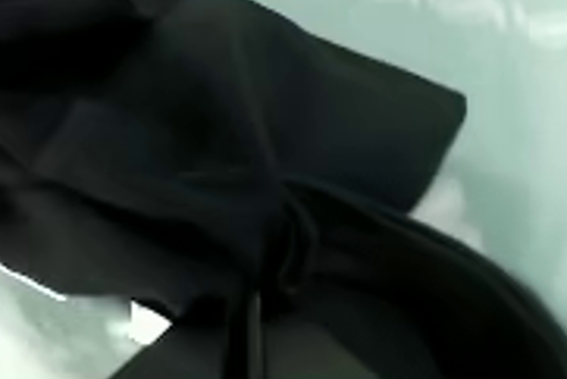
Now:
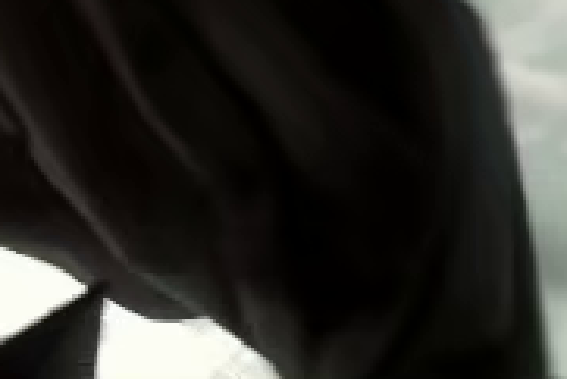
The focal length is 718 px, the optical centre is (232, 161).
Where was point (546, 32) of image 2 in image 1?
out of view
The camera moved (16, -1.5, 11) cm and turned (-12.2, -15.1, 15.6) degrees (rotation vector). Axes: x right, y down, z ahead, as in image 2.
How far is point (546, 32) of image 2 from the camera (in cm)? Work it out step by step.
In image 1: out of view, so can't triangulate
Depth ~ 12.7 cm
